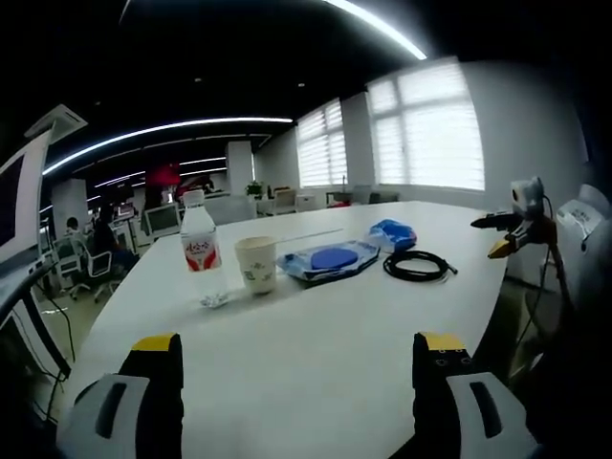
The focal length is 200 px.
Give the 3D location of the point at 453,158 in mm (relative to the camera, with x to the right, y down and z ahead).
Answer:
(1803, -1004, 1737)

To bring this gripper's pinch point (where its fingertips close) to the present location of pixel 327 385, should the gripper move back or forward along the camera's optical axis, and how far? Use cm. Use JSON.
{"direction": "forward", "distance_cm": 2.5}

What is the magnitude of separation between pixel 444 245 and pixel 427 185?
7.323ft

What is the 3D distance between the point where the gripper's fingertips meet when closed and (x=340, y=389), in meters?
0.090

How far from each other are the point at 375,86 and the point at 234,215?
303.4cm

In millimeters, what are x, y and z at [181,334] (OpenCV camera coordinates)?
(-164, 125, 221)

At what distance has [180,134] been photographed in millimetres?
3922

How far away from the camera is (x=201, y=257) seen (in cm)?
25.8

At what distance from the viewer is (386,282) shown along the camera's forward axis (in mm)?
328

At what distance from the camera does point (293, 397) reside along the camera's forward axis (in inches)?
5.48

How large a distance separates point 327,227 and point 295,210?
288.1cm

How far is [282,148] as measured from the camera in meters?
5.521

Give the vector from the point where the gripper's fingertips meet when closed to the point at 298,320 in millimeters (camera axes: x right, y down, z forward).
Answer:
(-1, 52, 130)

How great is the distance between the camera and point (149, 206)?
1951 millimetres

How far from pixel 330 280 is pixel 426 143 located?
104.28 inches

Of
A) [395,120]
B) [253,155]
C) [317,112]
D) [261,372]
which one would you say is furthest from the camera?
[253,155]

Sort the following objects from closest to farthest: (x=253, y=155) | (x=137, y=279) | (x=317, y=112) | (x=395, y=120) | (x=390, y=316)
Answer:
1. (x=390, y=316)
2. (x=137, y=279)
3. (x=395, y=120)
4. (x=317, y=112)
5. (x=253, y=155)

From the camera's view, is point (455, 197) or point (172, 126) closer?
point (455, 197)

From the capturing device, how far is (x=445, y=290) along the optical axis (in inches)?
10.62

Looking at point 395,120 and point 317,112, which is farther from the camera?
point 317,112

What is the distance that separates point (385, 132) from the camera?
2.549 m

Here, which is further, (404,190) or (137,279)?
(404,190)

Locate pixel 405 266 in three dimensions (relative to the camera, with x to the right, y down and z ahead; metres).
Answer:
(0.216, 0.048, 0.379)

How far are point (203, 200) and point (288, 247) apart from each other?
1.119 feet

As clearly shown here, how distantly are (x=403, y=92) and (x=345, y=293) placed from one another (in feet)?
10.227

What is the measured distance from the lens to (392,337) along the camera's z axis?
199 mm

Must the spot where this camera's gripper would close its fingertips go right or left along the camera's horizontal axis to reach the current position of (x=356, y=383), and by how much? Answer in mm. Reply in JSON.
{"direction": "right", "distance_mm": 52}
